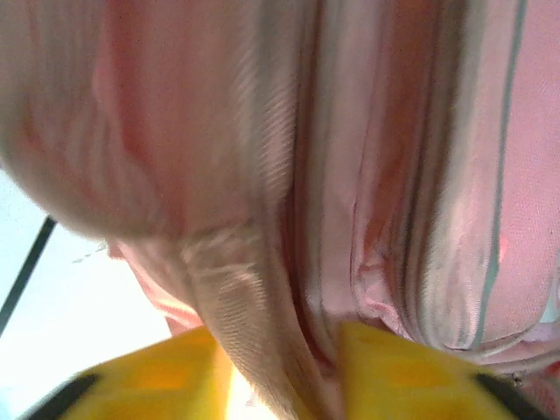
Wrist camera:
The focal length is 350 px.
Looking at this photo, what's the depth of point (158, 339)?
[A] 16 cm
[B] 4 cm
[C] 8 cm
A
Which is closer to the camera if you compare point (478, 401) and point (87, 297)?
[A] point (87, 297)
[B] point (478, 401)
B
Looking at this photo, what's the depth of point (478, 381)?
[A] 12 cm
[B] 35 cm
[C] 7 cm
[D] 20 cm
C
